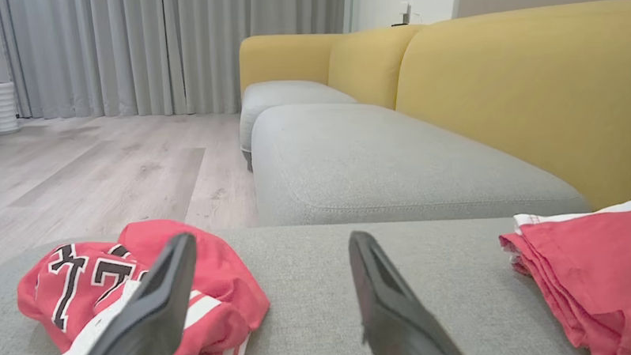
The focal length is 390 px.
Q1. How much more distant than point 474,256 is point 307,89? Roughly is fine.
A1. About 72 in.

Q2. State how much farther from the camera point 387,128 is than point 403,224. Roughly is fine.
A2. About 25 in.

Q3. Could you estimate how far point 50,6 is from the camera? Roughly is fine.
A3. About 123 in.

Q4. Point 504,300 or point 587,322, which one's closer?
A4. Point 587,322.

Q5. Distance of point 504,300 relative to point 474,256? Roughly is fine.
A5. About 3 in.

